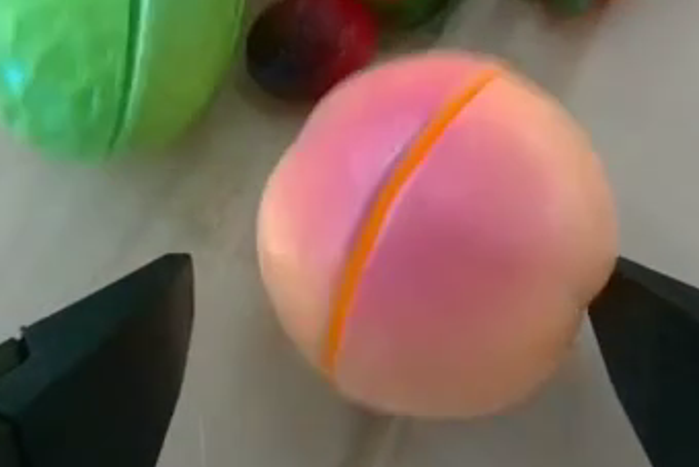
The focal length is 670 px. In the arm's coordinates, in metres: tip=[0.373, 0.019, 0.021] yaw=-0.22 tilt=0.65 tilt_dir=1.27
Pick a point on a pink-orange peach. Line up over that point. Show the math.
Pink-orange peach: at (436, 235)
Spot straight below the gripper: (396, 283)
Offset right in the picture ~ 0.002 m
Offset up in the picture ~ 0.004 m
Picture right, in the arm's axes = (cos(yaw), sin(yaw)) = (cos(-0.22), sin(-0.22)) = (0.976, -0.218)
Picture up, in the arm's axes = (-sin(yaw), cos(yaw)) = (0.218, 0.976)
Move = offset right * picture right + offset up * picture up = 0.002 * (0.976, -0.218) + 0.004 * (0.218, 0.976) = (0.003, 0.003) m
Goal = tip + move = (0.373, 0.019) + (0.003, 0.003) = (0.376, 0.022) m
Length of the move = sqrt(0.003**2 + 0.003**2) = 0.004 m
Lined up already (within 0.02 m)? 0.004 < 0.02, so yes
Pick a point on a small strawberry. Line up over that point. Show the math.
Small strawberry: at (313, 38)
Spot straight below the gripper: (396, 283)
Offset right in the picture ~ -0.014 m
Offset up in the picture ~ 0.040 m
Picture right, in the arm's axes = (cos(yaw), sin(yaw)) = (cos(-0.22), sin(-0.22)) = (0.976, -0.218)
Picture up, in the arm's axes = (-sin(yaw), cos(yaw)) = (0.218, 0.976)
Move = offset right * picture right + offset up * picture up = -0.014 * (0.976, -0.218) + 0.040 * (0.218, 0.976) = (-0.005, 0.042) m
Goal = tip + move = (0.373, 0.019) + (-0.005, 0.042) = (0.368, 0.061) m
Length of the move = sqrt((-0.005)**2 + 0.042**2) = 0.042 m
Lined up already (within 0.02 m)? 0.042 >= 0.02, so no
